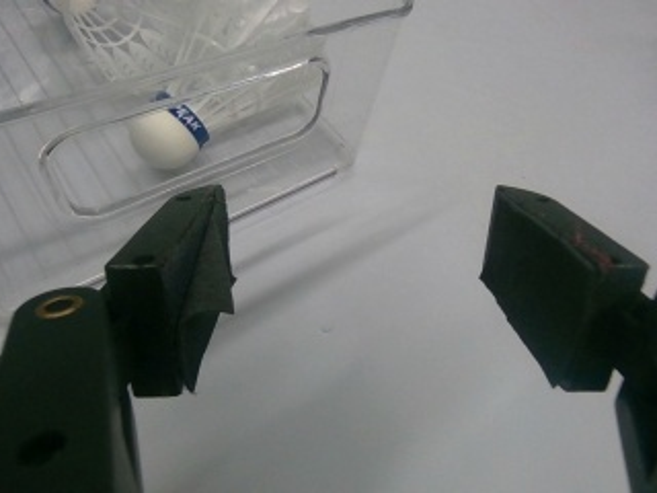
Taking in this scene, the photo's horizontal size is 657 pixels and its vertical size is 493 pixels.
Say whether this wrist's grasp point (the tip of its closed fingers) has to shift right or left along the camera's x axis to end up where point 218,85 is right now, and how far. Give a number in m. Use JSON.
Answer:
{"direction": "left", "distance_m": 0.036}

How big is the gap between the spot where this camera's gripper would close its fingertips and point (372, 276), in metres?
0.073

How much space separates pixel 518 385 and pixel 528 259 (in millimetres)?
93

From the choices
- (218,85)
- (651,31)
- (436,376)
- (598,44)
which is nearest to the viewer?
(218,85)

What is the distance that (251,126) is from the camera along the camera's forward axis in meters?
0.209

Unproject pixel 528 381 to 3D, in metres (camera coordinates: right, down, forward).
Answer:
(0.076, 0.051, 0.167)

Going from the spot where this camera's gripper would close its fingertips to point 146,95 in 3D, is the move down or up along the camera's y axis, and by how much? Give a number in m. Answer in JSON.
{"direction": "up", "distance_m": 0.032}

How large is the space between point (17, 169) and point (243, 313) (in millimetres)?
105

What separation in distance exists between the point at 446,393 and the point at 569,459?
0.159 ft

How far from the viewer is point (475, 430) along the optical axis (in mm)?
153

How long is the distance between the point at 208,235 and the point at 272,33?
104mm

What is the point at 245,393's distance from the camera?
145 millimetres

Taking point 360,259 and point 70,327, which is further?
point 360,259

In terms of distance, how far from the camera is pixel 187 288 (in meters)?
0.087

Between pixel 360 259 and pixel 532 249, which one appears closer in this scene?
pixel 532 249

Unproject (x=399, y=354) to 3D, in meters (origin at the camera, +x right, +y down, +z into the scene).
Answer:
(0.026, 0.039, 0.163)

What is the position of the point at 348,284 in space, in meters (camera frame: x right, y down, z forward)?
(0.008, 0.015, 0.174)

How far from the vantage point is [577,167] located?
0.240 metres

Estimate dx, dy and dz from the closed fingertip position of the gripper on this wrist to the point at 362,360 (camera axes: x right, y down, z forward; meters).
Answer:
(0.005, 0.045, 0.051)

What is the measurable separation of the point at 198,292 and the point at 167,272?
1.3 centimetres

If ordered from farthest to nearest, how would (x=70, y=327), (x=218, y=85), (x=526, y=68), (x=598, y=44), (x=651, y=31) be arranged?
(x=651, y=31) > (x=598, y=44) > (x=526, y=68) > (x=218, y=85) > (x=70, y=327)

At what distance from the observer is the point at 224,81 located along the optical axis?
0.119m

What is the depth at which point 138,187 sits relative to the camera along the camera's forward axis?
17.9cm

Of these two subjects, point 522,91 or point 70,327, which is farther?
point 522,91

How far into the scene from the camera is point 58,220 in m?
0.165

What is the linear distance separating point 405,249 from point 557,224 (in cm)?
10.0

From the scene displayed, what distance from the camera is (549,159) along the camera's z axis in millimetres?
239
